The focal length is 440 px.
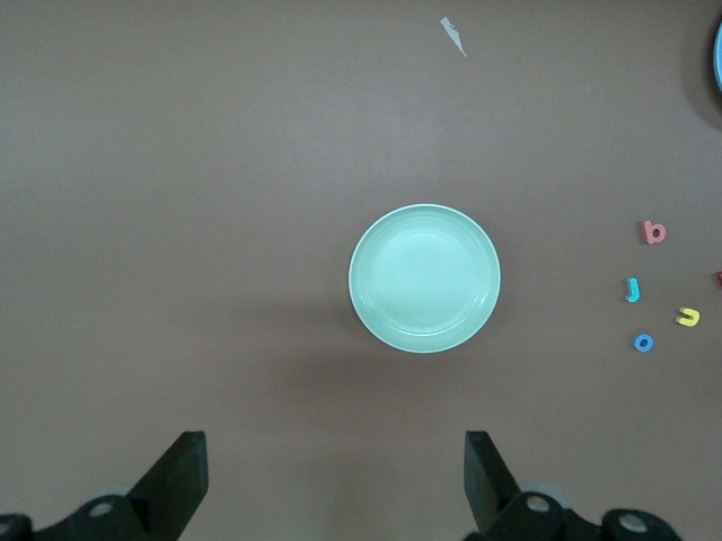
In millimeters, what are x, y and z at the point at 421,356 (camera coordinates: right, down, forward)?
(80, 114, 613)

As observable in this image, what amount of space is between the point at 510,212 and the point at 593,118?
6.19 inches

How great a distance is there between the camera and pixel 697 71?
0.547m

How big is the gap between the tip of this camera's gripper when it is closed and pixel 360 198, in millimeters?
448

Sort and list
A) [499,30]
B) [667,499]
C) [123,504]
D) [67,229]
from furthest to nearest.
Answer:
[667,499] > [67,229] > [499,30] > [123,504]

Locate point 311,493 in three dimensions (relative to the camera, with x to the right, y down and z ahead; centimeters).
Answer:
(-7.8, 32.5, 64.8)

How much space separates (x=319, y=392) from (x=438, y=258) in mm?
253

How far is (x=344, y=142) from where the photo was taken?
571mm

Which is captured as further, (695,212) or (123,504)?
(695,212)

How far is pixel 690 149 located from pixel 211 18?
639 mm

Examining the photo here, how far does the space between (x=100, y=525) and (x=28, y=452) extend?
73.7cm

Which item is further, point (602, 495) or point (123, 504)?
point (602, 495)

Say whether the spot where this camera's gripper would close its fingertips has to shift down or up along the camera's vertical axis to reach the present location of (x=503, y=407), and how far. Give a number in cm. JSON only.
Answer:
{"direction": "down", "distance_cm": 12.6}

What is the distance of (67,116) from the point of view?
0.574 m

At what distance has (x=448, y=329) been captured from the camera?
59.1 centimetres

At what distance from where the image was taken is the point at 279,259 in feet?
1.957

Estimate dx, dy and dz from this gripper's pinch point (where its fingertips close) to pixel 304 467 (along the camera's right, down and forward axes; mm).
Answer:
(-79, 221, 478)

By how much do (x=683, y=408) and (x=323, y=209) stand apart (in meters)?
0.579

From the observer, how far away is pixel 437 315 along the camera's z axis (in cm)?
59.6

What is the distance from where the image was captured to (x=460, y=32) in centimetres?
54.7

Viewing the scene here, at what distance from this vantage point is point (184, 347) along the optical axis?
0.619 meters

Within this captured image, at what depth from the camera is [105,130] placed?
0.575 m

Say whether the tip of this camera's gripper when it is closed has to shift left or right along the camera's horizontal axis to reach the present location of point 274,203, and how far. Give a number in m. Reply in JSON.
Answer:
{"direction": "left", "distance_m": 0.110}

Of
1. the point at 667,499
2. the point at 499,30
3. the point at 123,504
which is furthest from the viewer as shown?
the point at 667,499

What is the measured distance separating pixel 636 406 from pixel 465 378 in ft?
0.815

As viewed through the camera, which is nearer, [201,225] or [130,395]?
[201,225]

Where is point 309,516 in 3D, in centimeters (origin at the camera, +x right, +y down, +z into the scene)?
(-8.3, 36.4, 65.4)
